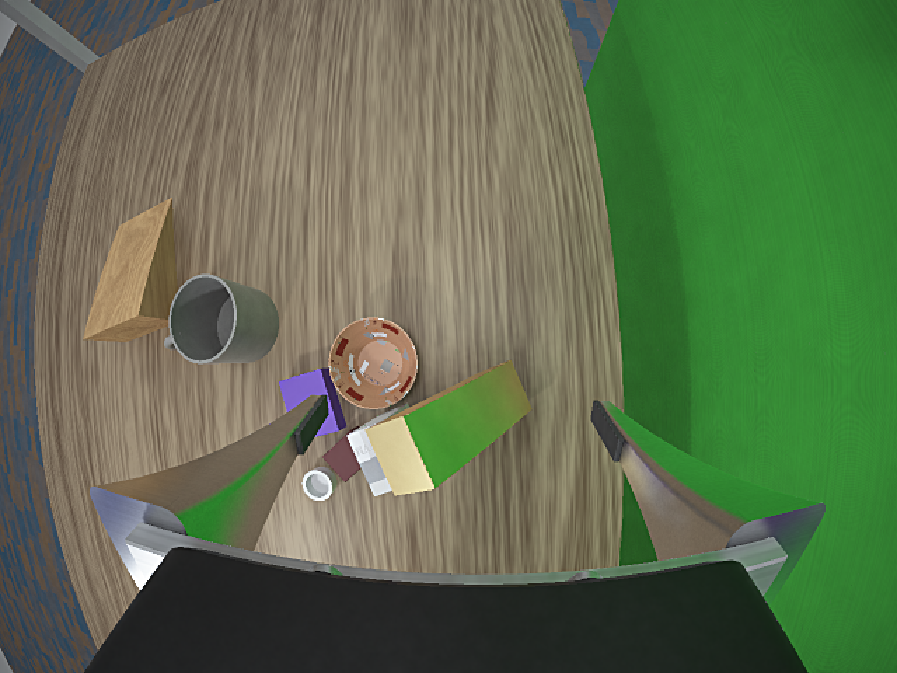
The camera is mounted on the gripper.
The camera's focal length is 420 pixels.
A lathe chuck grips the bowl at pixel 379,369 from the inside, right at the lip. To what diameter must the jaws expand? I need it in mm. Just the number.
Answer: 89
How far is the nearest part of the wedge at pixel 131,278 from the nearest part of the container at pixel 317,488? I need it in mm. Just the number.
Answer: 258
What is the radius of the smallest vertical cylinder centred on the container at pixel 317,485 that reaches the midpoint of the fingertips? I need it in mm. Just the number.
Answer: 209
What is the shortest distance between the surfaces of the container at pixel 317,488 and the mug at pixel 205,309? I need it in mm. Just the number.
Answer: 142
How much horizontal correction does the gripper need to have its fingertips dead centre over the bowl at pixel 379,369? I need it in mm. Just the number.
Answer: 95
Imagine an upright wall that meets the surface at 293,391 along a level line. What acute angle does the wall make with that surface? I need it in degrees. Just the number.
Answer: 90
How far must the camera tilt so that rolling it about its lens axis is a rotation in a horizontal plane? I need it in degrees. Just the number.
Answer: 4
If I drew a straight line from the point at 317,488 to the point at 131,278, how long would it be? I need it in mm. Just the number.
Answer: 352
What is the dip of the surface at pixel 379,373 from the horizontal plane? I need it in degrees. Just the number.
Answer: 0
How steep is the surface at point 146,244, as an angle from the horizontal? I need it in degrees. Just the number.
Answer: 25
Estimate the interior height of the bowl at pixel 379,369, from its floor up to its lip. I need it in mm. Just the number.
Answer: 37
